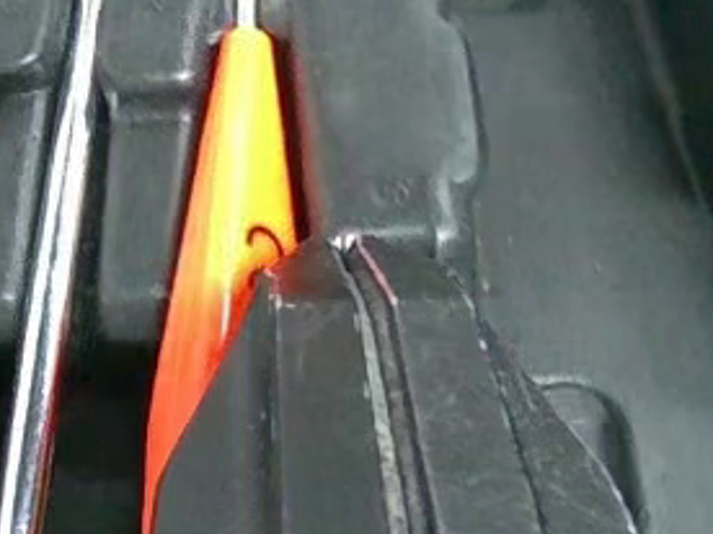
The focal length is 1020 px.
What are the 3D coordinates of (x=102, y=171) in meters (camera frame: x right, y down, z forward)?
(-0.027, -0.010, 0.109)

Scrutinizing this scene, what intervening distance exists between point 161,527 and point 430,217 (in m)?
0.051

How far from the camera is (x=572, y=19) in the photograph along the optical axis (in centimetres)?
13.9

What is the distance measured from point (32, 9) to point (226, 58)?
2.3 cm

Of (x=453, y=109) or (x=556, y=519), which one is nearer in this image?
(x=556, y=519)

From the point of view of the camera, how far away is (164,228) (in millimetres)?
104

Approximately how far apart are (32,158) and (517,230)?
5.7cm

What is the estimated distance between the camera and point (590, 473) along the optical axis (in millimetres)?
67

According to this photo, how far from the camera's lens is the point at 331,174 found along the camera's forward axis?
0.106 m

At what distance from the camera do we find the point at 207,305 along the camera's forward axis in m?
0.095

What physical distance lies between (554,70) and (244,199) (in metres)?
0.052

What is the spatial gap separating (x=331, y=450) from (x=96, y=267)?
0.161 feet

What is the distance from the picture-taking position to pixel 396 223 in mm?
103

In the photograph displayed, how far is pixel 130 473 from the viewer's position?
102 mm

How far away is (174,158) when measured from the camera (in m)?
0.108

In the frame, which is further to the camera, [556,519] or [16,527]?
[16,527]

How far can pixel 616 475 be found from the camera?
0.108m

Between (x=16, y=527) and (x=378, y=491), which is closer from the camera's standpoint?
(x=378, y=491)

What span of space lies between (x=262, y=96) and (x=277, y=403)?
0.052m

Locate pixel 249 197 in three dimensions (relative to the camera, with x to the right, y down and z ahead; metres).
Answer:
(-0.011, -0.007, 0.103)

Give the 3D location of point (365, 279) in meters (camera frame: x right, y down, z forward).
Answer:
(0.001, 0.001, 0.086)

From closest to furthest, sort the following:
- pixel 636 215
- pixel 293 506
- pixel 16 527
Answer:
pixel 293 506 < pixel 16 527 < pixel 636 215

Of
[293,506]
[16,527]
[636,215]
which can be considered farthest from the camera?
[636,215]
